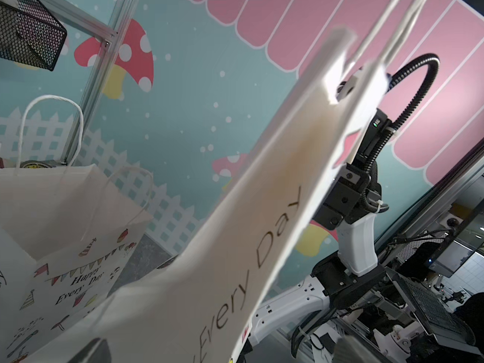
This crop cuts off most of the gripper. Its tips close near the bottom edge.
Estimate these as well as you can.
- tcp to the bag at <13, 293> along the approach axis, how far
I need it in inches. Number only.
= 5.5
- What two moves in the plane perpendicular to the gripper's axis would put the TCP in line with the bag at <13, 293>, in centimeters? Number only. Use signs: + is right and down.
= -22.1, 10.4
